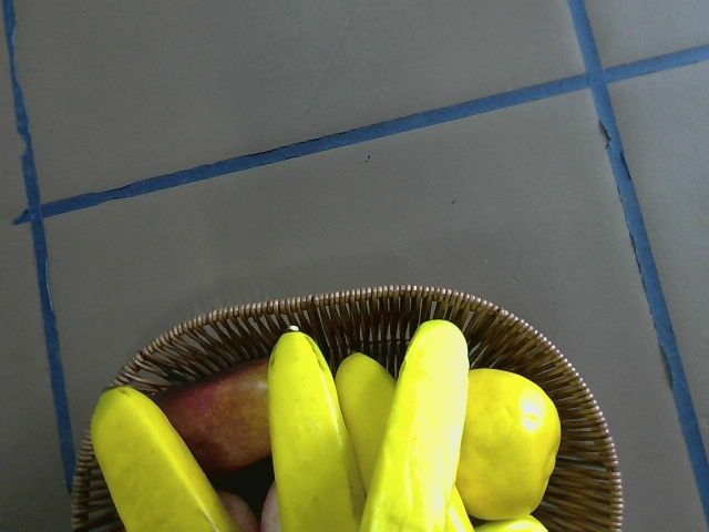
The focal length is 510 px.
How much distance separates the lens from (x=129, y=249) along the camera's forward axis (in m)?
0.361

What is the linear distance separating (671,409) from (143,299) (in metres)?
0.354

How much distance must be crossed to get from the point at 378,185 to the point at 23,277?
0.262m

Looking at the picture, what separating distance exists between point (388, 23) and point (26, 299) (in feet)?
1.057

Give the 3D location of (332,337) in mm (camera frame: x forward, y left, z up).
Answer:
(318, 14, -45)

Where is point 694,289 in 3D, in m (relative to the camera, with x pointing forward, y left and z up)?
(0.324, -0.214, -0.016)

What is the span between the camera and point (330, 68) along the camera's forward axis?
35.8 cm

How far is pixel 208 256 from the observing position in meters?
0.355

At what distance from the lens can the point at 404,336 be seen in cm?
32.2

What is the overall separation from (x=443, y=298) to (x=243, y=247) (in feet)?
0.474

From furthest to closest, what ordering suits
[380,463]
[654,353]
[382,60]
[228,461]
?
[382,60]
[654,353]
[228,461]
[380,463]

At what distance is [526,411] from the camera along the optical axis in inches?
10.27

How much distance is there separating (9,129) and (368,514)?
372mm

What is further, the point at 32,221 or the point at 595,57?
the point at 32,221

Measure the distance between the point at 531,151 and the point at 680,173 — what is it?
9.5cm

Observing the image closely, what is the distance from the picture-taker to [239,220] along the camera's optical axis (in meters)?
0.355

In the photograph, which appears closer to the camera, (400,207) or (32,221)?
(400,207)

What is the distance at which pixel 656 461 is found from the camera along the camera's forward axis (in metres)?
0.318

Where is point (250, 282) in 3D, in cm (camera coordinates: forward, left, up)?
(35.0, 7.2, -1.2)

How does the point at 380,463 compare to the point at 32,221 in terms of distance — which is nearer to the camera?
the point at 380,463

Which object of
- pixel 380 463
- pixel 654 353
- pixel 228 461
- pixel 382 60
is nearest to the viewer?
pixel 380 463

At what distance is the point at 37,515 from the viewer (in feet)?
1.153

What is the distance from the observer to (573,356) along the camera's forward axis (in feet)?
1.074
